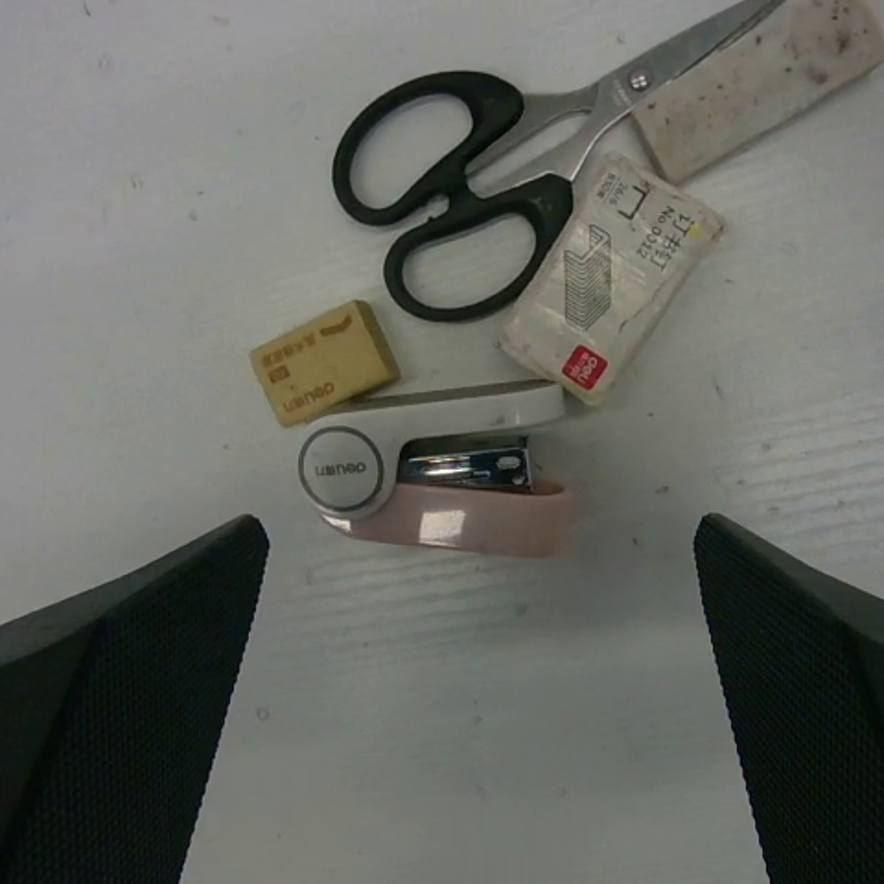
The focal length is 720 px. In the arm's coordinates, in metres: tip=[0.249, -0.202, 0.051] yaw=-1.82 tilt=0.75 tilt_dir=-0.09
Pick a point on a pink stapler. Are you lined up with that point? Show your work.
Pink stapler: pixel (435, 488)
Spot straight below the gripper: (489, 539)
Offset right in the image ≈ -0.012 m
Offset up in the image ≈ 0.012 m
Image right, in the arm's axes = (cos(yaw), sin(yaw)) = (cos(-1.82), sin(-1.82)) = (-0.247, -0.969)
Image up, in the arm's axes = (-sin(yaw), cos(yaw)) = (0.969, -0.247)
Move = offset right × image right + offset up × image up = -0.012 × (-0.247, -0.969) + 0.012 × (0.969, -0.247) = (0.015, 0.009) m
Goal = tip + move = (0.249, -0.202) + (0.015, 0.009) = (0.264, -0.193) m
Distance to move = √(0.015² + 0.009²) = 0.017 m
Lined up (within 0.02 m)? 0.017 < 0.02, so yes
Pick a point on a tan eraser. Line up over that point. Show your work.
Tan eraser: pixel (325, 363)
Spot straight below the gripper: (489, 539)
Offset right in the image ≈ -0.043 m
Offset up in the image ≈ 0.042 m
Image right, in the arm's axes = (cos(yaw), sin(yaw)) = (cos(-1.82), sin(-1.82)) = (-0.247, -0.969)
Image up, in the arm's axes = (-sin(yaw), cos(yaw)) = (0.969, -0.247)
Move = offset right × image right + offset up × image up = -0.043 × (-0.247, -0.969) + 0.042 × (0.969, -0.247) = (0.051, 0.031) m
Goal = tip + move = (0.249, -0.202) + (0.051, 0.031) = (0.300, -0.171) m
Distance to move = √(0.051² + 0.031²) = 0.060 m
Already lined up (within 0.02 m)? 0.060 ≥ 0.02, so no
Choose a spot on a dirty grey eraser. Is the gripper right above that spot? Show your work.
Dirty grey eraser: pixel (757, 83)
Spot straight below the gripper: (489, 539)
Offset right in the image ≈ 0.060 m
Offset up in the image ≈ 0.105 m
Image right, in the arm's axes = (cos(yaw), sin(yaw)) = (cos(-1.82), sin(-1.82)) = (-0.247, -0.969)
Image up, in the arm's axes = (-sin(yaw), cos(yaw)) = (0.969, -0.247)
Move = offset right × image right + offset up × image up = 0.060 × (-0.247, -0.969) + 0.105 × (0.969, -0.247) = (0.087, -0.084) m
Goal = tip + move = (0.249, -0.202) + (0.087, -0.084) = (0.336, -0.286) m
Distance to move = √(0.087² + (-0.084)²) = 0.121 m
Lined up (within 0.02 m)? 0.121 ≥ 0.02, so no
